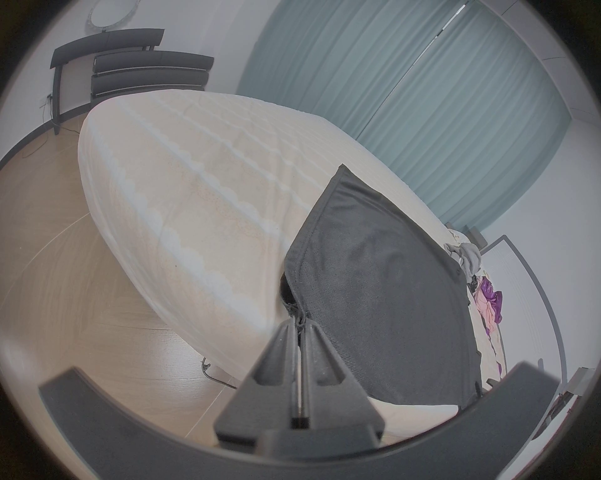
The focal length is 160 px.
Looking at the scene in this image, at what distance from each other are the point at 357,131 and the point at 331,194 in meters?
1.531

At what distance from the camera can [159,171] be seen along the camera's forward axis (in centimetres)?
13.3

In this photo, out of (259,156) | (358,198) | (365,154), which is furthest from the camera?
(365,154)

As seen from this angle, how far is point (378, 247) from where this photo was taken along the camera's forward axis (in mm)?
241

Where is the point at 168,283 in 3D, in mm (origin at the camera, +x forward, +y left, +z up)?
(115, 114, -38)

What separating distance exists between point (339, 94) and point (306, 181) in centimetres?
164.9

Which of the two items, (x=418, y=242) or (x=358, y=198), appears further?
(x=418, y=242)

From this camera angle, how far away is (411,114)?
103.9 cm

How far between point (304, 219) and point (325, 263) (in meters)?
0.065

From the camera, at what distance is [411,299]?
0.203 metres

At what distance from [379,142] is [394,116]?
0.290 meters

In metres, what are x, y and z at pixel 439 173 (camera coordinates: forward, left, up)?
(1.191, -1.343, 0.643)

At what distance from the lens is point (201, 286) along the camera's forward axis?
0.110 meters

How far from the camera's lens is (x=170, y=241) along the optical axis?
0.112 meters

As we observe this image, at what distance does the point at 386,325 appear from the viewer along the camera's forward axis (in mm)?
153

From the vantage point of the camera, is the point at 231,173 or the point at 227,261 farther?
the point at 231,173

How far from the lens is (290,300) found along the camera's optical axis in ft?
0.409

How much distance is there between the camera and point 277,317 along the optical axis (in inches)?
4.61

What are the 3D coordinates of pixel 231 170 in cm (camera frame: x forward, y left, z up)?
(18.6, 8.7, 8.9)

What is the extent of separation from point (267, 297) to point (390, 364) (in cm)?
14.1

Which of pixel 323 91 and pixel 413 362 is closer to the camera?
pixel 413 362

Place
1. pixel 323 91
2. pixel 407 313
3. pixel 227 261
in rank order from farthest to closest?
1. pixel 323 91
2. pixel 407 313
3. pixel 227 261

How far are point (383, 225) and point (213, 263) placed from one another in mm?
312
